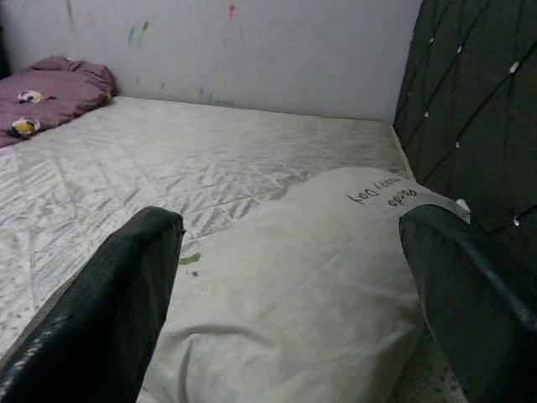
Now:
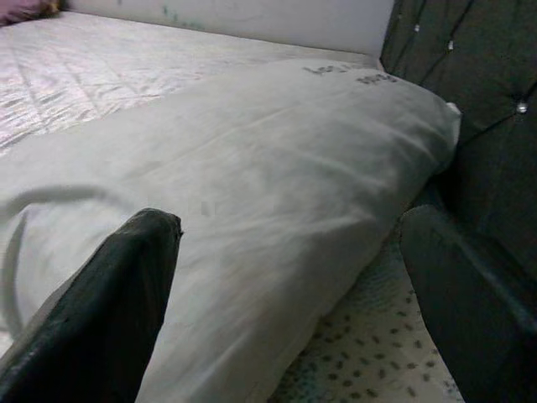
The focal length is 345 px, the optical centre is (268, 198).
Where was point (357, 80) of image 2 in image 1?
[388, 203]
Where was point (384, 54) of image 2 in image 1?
[397, 122]
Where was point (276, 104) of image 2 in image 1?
[337, 242]
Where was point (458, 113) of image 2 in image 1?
[468, 210]
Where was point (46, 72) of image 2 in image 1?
[120, 168]
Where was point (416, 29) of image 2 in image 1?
[426, 115]
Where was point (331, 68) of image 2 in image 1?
[366, 192]
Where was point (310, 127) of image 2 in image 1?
[363, 262]
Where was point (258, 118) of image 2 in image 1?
[328, 258]
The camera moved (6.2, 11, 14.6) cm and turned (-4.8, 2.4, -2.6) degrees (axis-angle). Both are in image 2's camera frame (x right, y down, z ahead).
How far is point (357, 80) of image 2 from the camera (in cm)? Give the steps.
In image 1: (388, 203)
Lens distortion: small
Without the rotation = (388, 203) rotated by (4.8, -2.4, 2.6) degrees = (373, 179)
Disparity in y = 179 − 80 = 99 px
Pixels from centre = 179 − 198 = -19 px
Depth = (focal length × move down − pixels from centre × move ahead) ÷ disparity = (345 × 11 − (-19) × 14.6) ÷ 99 = (3795 − (-277.4)) ÷ 99 = 4072.4 ÷ 99 = 41.1 cm
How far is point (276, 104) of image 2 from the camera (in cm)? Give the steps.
In image 1: (337, 242)
Lens distortion: small
Without the rotation = (337, 242) rotated by (4.8, -2.4, 2.6) degrees = (320, 215)
Disparity in y = 215 − 104 = 111 px
Pixels from centre = 215 − 198 = 17 px
Depth = (focal length × move down − pixels from centre × move ahead) ÷ disparity = (345 × 11 − 17 × 14.6) ÷ 111 = (3795 − 248.2) ÷ 111 = 3546.8 ÷ 111 = 32.0 cm
